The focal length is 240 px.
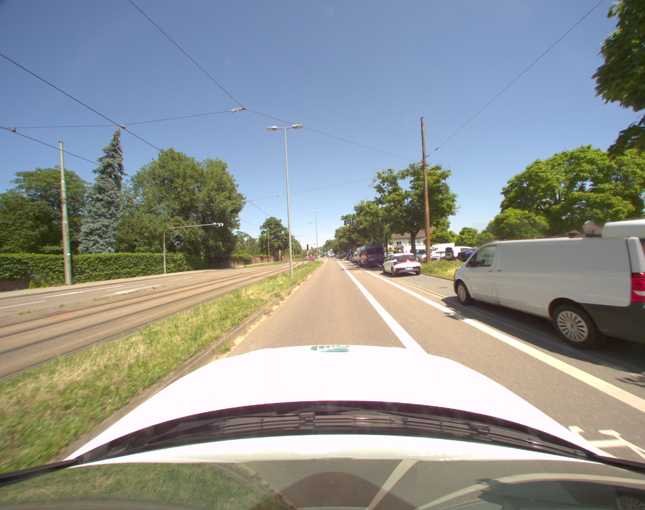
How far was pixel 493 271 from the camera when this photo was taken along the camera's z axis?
5.54m

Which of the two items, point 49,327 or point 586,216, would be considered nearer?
point 49,327

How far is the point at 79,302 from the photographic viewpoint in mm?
11167

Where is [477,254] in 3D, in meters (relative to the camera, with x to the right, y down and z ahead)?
(4.06, 0.01, 6.52)

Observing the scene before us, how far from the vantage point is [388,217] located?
20.7 m

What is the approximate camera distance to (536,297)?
444cm

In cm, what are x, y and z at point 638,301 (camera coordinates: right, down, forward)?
(390, 59, 302)

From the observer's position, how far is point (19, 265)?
15.4m

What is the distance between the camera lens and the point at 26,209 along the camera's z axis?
24.3 m

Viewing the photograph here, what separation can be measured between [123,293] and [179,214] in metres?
29.3

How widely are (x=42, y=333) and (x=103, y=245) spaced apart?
73.2 ft

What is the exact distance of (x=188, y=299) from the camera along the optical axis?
10266 mm

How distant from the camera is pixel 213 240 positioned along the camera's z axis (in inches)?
1409

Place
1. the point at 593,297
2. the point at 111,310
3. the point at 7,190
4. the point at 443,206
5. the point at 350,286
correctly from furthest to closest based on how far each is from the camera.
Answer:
the point at 7,190
the point at 443,206
the point at 350,286
the point at 111,310
the point at 593,297

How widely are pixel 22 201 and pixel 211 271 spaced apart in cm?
1901

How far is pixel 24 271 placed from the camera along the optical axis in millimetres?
15696

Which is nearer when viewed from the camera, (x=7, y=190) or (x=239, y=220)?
(x=7, y=190)

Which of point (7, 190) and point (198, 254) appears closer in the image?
point (7, 190)

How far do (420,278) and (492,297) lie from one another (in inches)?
321

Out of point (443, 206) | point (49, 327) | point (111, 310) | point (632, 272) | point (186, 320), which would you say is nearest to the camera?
point (632, 272)

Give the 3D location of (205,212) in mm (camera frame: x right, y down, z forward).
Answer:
(-16863, -5591, 33467)

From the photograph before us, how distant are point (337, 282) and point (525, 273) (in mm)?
9736

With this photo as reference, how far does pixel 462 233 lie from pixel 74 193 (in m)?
66.8
